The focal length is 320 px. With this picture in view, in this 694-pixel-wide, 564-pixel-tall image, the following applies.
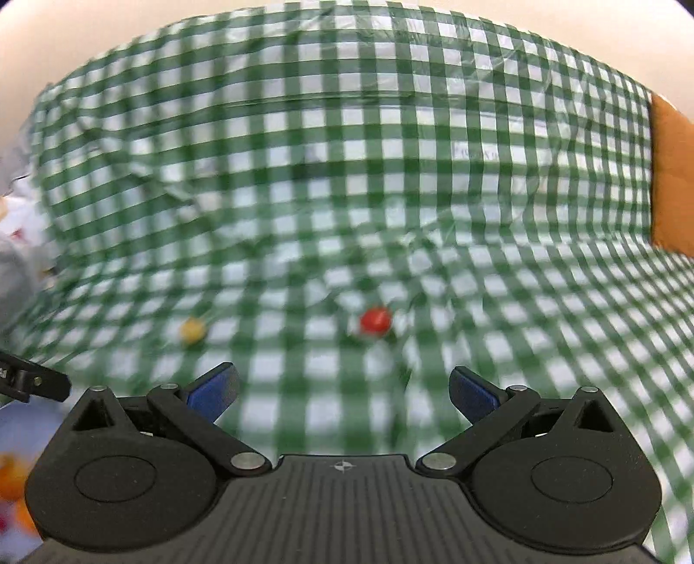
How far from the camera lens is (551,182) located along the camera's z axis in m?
0.506

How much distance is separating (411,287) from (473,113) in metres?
0.327

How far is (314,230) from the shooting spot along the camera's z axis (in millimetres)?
497

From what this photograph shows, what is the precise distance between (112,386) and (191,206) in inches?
11.53

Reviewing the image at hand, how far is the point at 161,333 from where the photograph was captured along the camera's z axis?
1.146 feet

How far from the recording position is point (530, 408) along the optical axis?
73 millimetres

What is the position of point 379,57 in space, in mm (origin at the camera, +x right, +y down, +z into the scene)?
(56, -376, 424)

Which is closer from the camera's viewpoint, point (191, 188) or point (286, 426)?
point (286, 426)

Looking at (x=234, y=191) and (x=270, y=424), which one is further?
(x=234, y=191)

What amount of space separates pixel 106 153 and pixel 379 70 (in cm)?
48.7

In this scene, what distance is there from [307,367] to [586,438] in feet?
0.936

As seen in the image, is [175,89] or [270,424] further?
[175,89]

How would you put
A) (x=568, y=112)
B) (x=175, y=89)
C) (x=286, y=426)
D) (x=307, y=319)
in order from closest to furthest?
(x=286, y=426)
(x=307, y=319)
(x=175, y=89)
(x=568, y=112)

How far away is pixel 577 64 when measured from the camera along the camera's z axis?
16.72 inches

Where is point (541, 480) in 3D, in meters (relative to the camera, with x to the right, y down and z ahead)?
(0.037, 0.035, 0.045)

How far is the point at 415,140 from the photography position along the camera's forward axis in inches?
18.86

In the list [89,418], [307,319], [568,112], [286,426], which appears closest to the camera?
[89,418]

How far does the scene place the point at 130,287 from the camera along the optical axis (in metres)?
0.429

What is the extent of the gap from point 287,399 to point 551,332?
0.316 metres

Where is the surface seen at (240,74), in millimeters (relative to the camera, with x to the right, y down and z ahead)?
(-166, -342, 412)

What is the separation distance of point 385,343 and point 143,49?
24.71 inches

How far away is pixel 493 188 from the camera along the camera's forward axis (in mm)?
511

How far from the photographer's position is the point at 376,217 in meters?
0.520
